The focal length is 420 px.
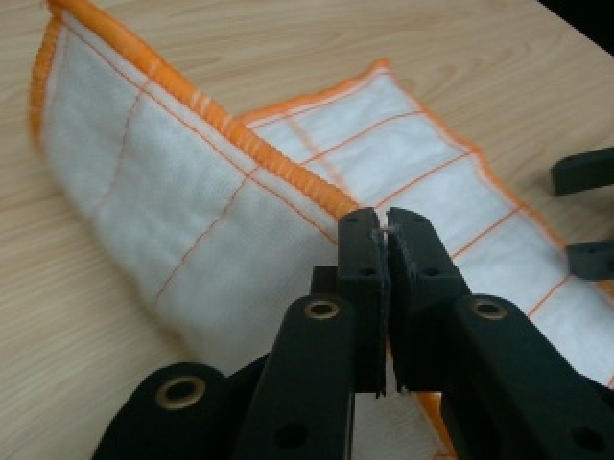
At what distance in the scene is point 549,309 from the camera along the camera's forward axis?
0.660ft

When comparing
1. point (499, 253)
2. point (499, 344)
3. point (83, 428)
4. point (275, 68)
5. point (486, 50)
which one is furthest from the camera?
point (486, 50)

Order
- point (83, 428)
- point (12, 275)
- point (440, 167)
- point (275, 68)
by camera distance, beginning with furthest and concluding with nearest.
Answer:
point (275, 68) > point (440, 167) > point (12, 275) > point (83, 428)

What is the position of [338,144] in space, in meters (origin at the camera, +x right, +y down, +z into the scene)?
(0.018, -0.048, 0.236)

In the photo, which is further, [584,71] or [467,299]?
[584,71]

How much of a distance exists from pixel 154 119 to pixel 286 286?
75 mm

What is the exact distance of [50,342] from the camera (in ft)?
0.491

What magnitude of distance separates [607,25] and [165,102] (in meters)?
0.532

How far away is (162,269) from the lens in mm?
157

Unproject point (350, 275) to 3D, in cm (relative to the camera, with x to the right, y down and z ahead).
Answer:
(0.8, 0.9, 7.9)

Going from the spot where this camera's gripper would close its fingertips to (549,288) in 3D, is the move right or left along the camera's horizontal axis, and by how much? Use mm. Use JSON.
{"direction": "right", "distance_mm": 109}

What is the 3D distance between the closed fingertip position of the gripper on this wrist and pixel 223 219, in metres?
0.061

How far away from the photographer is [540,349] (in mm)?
58

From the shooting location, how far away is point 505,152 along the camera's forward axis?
0.268m

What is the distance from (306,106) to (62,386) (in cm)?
18.3

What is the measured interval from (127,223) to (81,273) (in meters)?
0.026

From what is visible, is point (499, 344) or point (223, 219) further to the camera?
point (223, 219)

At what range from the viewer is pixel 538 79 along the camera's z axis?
33.7cm

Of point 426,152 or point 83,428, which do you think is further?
point 426,152

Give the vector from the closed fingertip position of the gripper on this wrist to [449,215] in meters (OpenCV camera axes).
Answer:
(0.060, -0.010, 0.113)

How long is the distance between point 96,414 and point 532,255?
0.213 metres

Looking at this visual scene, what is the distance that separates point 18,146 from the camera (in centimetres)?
19.3

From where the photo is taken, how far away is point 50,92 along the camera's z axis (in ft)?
0.566

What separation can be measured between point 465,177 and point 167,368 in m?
0.222

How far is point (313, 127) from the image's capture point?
0.240 m

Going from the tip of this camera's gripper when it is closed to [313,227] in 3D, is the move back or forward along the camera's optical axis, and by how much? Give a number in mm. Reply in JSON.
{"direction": "forward", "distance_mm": 26}

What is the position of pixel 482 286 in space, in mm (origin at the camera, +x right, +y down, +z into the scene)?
(87, 28, 201)
